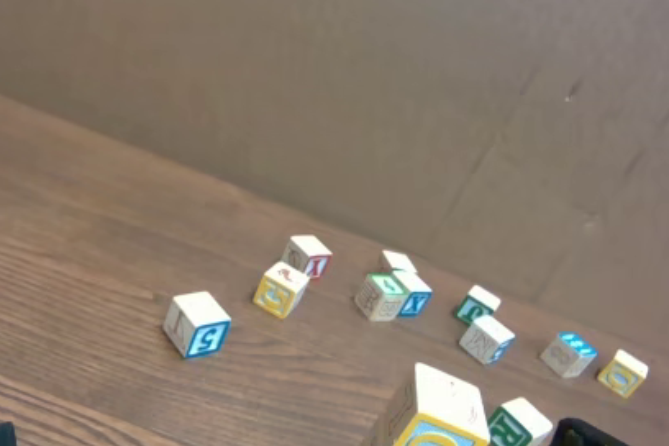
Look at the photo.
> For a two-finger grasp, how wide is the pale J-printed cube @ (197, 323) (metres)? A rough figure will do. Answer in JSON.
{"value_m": 0.05}
